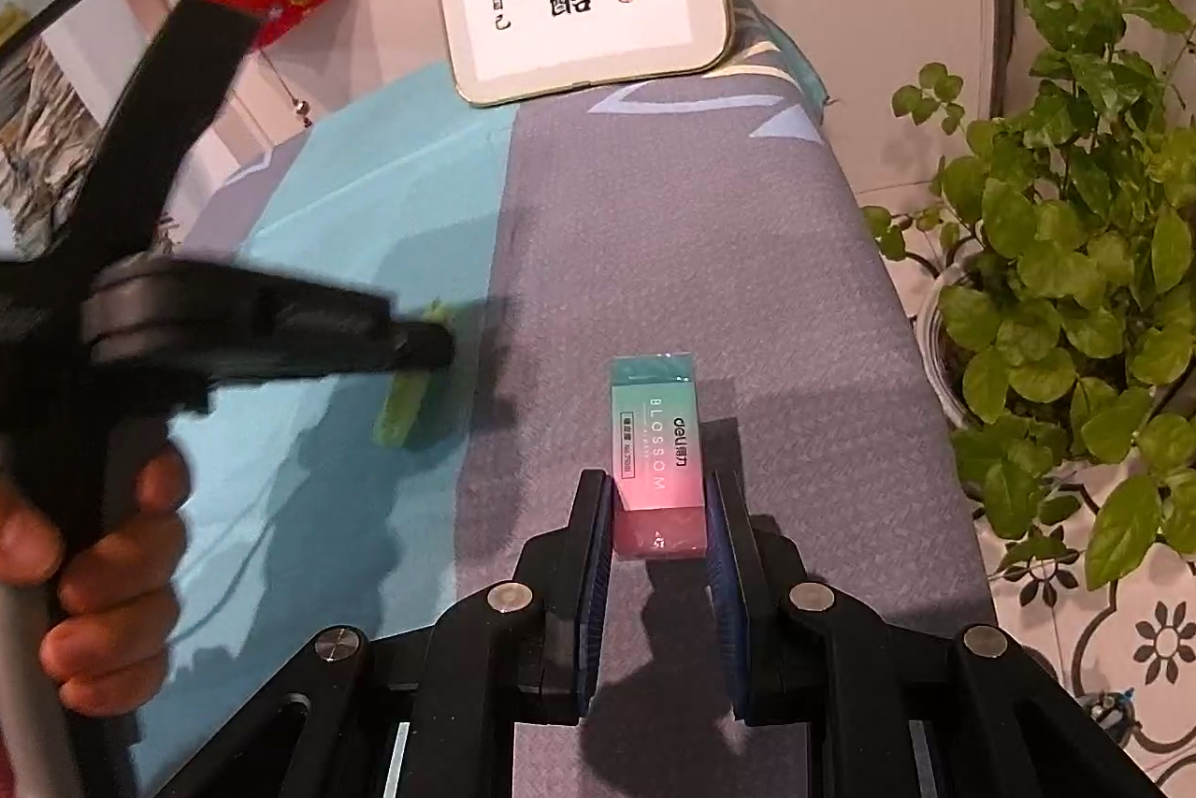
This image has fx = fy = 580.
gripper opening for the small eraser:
2 centimetres
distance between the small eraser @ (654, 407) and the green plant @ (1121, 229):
41 centimetres
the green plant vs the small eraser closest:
the small eraser
